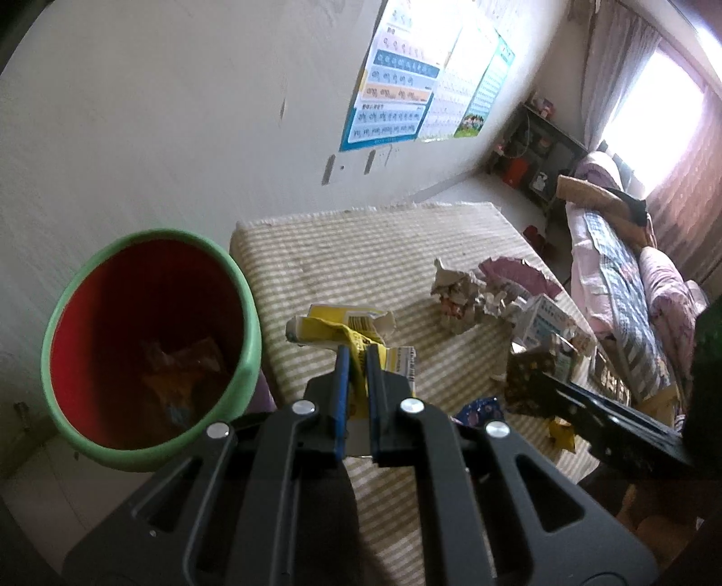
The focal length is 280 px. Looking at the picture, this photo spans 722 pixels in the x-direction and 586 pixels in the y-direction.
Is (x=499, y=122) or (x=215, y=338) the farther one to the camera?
(x=499, y=122)

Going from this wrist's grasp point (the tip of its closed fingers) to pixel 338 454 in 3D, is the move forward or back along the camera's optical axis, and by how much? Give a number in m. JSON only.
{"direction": "back", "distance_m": 0.063}

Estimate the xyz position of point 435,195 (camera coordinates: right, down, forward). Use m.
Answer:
(0.432, -0.508, 1.492)

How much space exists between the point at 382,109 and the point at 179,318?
680mm

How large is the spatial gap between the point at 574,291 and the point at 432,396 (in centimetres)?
66.8

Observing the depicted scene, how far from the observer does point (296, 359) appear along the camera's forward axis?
9.50 inches

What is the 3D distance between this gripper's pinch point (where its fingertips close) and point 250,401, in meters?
0.13

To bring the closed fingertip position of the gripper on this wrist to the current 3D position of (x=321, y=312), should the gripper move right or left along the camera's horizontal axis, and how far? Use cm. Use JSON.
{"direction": "left", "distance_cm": 2.1}

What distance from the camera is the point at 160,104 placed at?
0.817 ft

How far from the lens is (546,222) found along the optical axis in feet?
6.06

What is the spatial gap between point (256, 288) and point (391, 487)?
23.3 centimetres

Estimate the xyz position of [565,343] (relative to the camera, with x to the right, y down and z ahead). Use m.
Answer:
(0.144, 0.041, 0.152)

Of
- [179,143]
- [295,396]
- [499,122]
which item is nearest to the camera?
[295,396]

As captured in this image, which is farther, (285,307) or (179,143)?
(179,143)

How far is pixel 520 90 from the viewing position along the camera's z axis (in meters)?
1.41

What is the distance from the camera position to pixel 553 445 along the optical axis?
23.9cm

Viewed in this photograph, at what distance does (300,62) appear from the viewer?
37.0 cm

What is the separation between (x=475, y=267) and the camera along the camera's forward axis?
406mm

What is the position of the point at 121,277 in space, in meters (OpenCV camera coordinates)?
(-0.286, -0.008, 0.242)

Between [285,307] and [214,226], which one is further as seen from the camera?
[214,226]

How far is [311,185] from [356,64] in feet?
1.07

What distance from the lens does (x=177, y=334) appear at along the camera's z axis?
344 mm

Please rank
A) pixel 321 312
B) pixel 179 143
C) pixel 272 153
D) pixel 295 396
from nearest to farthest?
pixel 321 312, pixel 295 396, pixel 179 143, pixel 272 153

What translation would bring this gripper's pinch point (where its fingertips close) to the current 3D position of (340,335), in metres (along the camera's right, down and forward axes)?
(-0.009, -0.010, 0.005)

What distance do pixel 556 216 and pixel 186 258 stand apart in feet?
8.18

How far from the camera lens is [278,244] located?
1.050 feet

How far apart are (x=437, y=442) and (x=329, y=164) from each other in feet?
2.28
